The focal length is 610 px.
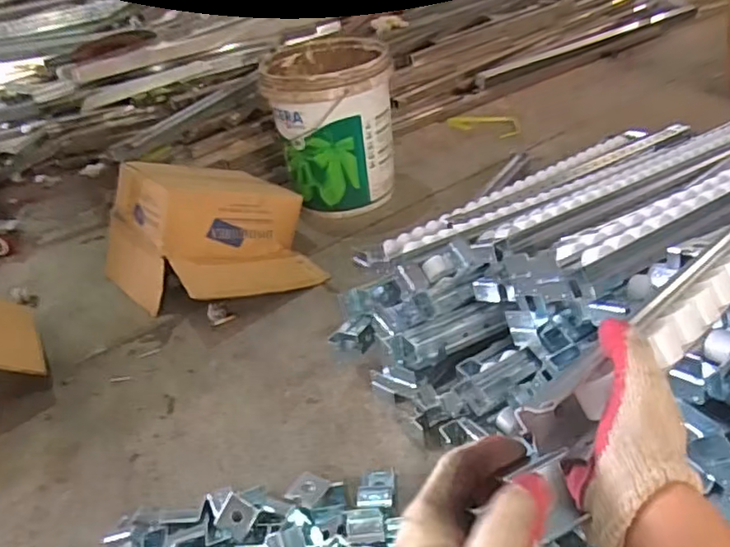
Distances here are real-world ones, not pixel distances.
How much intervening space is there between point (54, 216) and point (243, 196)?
74.5 cm

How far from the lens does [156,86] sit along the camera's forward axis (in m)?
2.068

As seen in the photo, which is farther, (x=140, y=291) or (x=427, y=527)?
(x=140, y=291)

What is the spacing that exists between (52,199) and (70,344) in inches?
29.19

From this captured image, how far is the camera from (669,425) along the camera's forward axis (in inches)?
14.14

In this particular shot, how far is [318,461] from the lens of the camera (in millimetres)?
929

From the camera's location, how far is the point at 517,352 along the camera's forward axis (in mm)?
836

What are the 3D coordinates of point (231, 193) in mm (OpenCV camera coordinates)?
(-276, -166, 1268)

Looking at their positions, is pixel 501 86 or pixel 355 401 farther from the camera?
pixel 501 86

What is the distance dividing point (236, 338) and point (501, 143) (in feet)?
3.393

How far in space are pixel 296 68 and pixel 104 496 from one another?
109.3 cm

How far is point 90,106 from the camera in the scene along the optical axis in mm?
2010

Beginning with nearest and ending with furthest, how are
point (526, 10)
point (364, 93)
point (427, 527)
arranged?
1. point (427, 527)
2. point (364, 93)
3. point (526, 10)

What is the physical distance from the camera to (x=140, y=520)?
2.717 feet

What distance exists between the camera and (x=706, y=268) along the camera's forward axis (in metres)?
0.528

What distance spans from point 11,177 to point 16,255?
0.436m

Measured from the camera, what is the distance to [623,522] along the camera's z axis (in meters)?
0.337

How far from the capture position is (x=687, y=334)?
46.0cm

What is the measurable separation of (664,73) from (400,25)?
0.987m

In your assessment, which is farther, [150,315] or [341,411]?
[150,315]

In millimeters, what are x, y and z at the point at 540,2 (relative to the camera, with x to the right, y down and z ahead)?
(752, -1163, 2639)

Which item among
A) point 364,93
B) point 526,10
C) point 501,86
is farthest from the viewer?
point 526,10

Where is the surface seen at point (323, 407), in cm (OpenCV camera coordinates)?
(-6.8, 21.8, 99.8)
